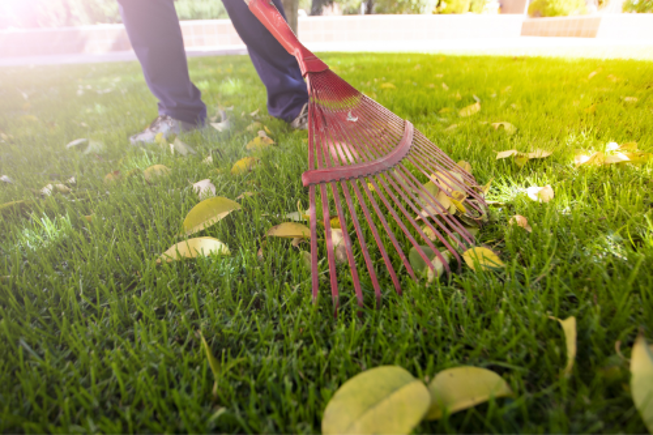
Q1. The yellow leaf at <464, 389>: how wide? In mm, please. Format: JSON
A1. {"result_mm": 40}

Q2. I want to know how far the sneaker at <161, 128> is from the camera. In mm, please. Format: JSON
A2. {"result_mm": 1288}

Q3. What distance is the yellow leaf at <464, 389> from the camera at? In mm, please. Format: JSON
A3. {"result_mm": 396}

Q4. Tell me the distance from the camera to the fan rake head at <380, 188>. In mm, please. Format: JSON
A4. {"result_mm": 690}

